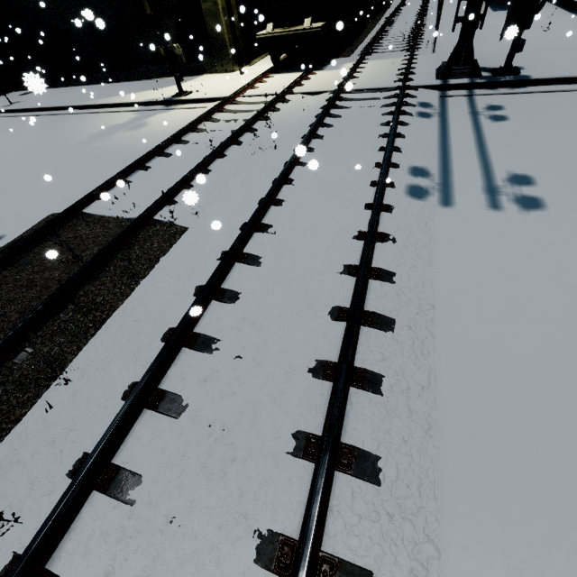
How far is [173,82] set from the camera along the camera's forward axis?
49.5 ft

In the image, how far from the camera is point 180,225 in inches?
233

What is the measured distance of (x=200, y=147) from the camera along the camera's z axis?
857cm

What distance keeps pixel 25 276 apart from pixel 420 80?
12388 mm

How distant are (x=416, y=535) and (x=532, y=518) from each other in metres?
0.95

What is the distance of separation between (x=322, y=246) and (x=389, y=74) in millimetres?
10128

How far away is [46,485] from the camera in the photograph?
2.75 meters

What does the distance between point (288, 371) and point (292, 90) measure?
445 inches

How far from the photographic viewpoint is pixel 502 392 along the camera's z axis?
300 centimetres

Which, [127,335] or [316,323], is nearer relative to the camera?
[316,323]

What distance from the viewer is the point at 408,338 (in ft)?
11.2

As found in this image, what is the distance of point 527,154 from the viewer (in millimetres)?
6141

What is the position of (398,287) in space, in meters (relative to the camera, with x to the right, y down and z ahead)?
(1.50, -0.02, 3.95)

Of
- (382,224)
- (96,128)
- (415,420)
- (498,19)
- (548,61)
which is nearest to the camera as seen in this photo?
(415,420)

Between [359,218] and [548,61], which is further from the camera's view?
[548,61]

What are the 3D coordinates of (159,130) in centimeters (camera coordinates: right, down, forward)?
(-479, -585, 1067)

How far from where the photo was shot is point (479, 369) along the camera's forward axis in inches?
125

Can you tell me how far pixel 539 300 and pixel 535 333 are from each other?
562mm

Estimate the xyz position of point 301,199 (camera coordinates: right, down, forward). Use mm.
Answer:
(261, -1772, 5758)

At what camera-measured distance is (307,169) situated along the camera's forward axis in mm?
6609

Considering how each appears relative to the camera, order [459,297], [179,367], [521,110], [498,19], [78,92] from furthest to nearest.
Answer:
1. [498,19]
2. [78,92]
3. [521,110]
4. [459,297]
5. [179,367]

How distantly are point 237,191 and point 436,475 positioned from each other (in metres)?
5.96

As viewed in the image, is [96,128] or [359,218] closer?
[359,218]
